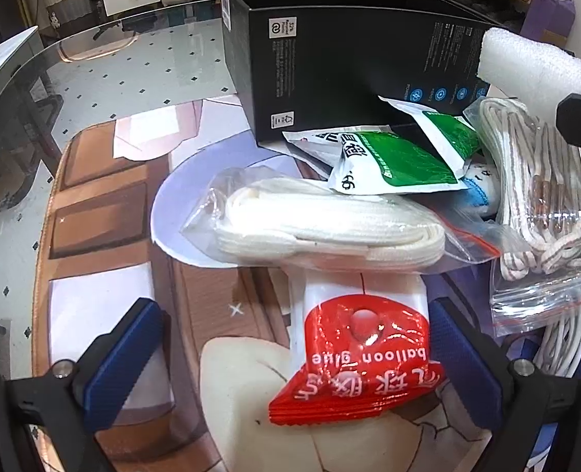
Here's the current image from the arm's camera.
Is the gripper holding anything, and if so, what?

It doesn't appear to be gripping anything, as its fingers are spread apart.

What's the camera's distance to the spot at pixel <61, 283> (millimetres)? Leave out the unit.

119

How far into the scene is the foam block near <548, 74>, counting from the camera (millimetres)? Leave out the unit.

72

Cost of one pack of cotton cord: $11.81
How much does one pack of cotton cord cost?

One pack of cotton cord costs $11.81.

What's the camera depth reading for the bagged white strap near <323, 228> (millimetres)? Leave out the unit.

89

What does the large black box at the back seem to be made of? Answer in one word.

Cardboard

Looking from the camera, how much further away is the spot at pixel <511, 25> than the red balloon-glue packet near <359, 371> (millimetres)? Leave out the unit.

879

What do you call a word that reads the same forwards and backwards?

A palindrome

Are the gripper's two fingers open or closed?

Wide open

